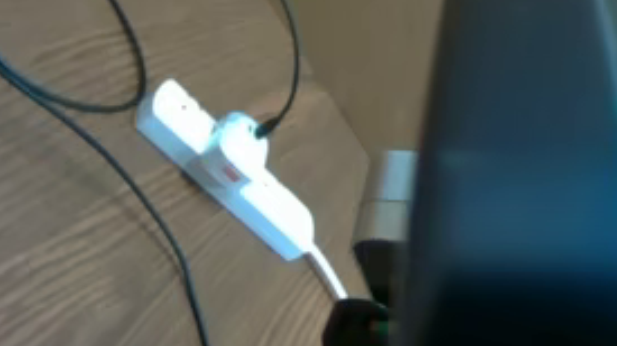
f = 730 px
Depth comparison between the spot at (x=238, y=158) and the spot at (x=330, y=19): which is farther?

The spot at (x=330, y=19).

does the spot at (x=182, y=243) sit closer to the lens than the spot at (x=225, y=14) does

Yes.

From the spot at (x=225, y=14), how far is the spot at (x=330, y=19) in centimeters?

About 17 cm.

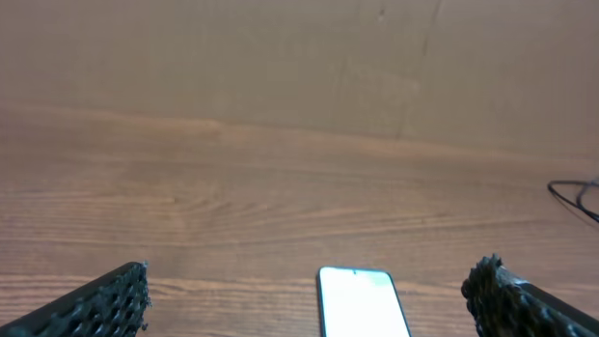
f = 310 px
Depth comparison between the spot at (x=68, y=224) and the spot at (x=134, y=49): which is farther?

The spot at (x=134, y=49).

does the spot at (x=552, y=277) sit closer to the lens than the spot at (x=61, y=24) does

Yes.

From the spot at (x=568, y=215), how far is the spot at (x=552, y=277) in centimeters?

About 19 cm.

